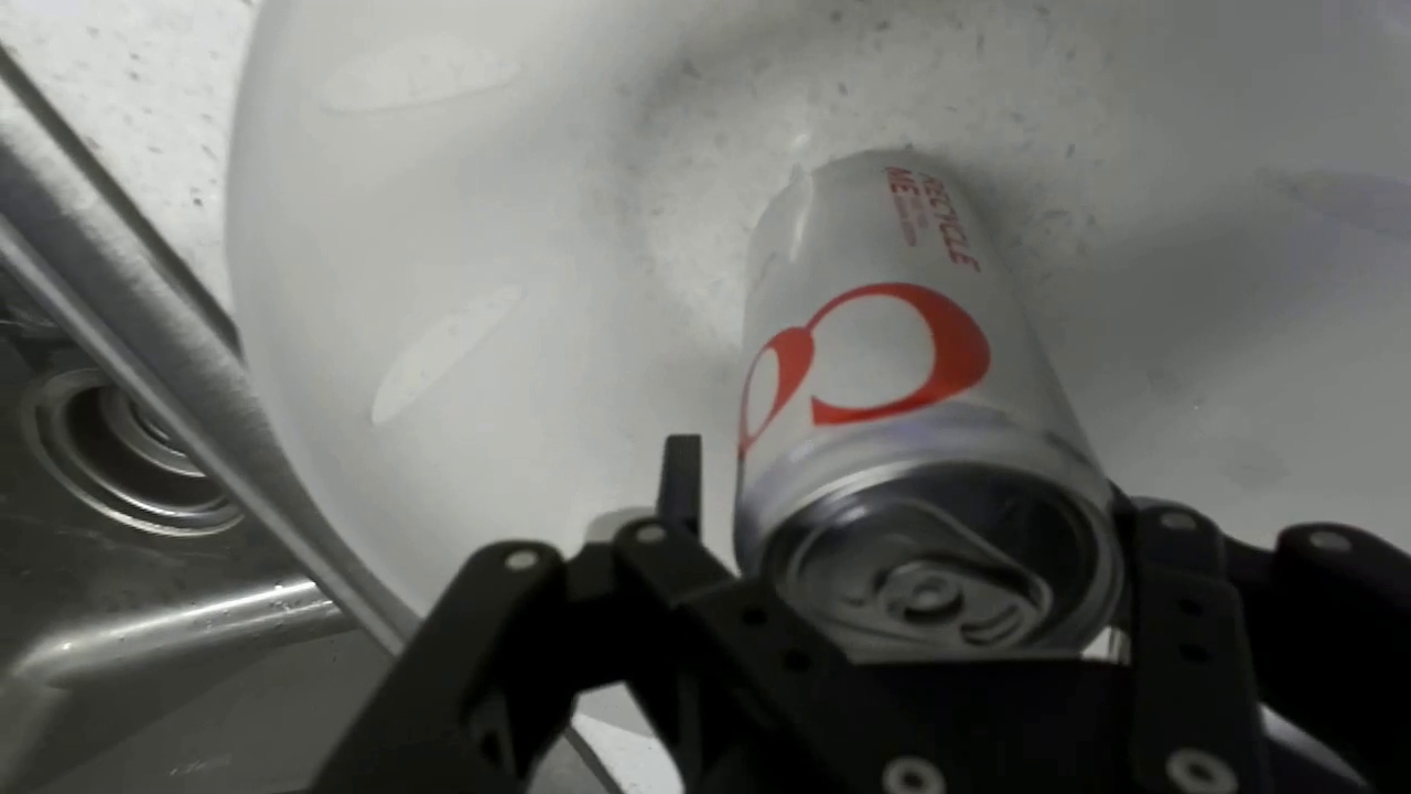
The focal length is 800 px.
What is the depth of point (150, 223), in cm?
20.3
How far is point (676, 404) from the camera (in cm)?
22.7
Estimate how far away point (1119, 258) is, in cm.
20.0
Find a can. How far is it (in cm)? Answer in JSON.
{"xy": [923, 497], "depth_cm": 11.8}
